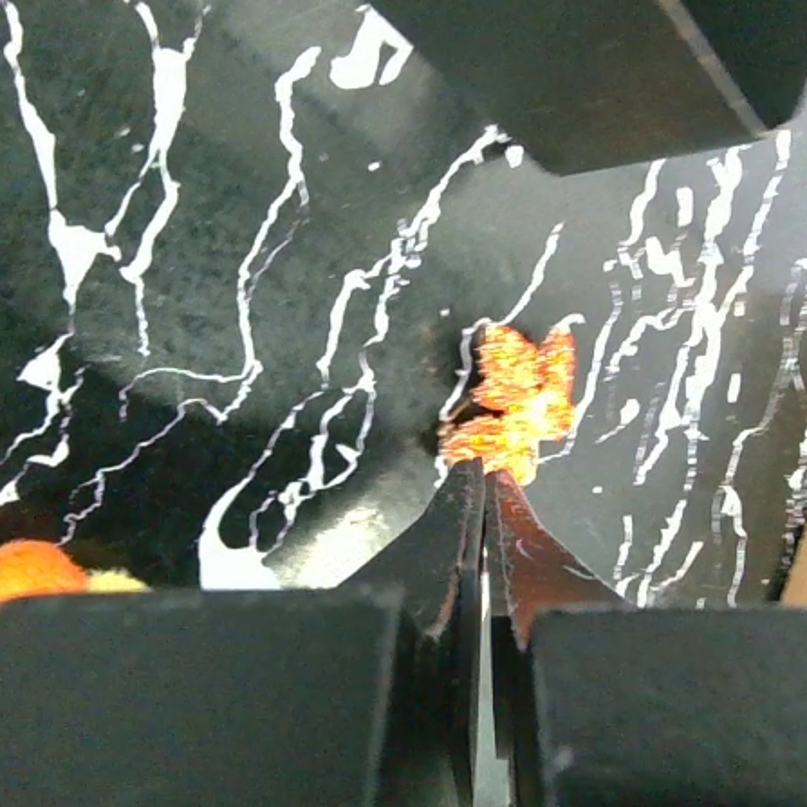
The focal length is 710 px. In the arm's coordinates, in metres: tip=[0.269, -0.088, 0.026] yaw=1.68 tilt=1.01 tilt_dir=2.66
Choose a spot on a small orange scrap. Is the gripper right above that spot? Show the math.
Small orange scrap: at (513, 394)
Spot straight below the gripper: (429, 467)
Gap right in the picture ~ 0.020 m
Gap up in the picture ~ 0.017 m
Picture right, in the arm's axes = (cos(yaw), sin(yaw)) = (cos(1.68), sin(1.68)) = (-0.109, 0.994)
Picture up, in the arm's axes = (-sin(yaw), cos(yaw)) = (-0.994, -0.109)
Move = gap right * picture right + gap up * picture up = 0.020 * (-0.109, 0.994) + 0.017 * (-0.994, -0.109) = (-0.019, 0.018) m
Goal = tip + move = (0.269, -0.088) + (-0.019, 0.018) = (0.250, -0.070) m
Length of the move = sqrt((-0.019)**2 + 0.018**2) = 0.026 m
Lined up (within 0.02 m)? 0.026 >= 0.02, so no
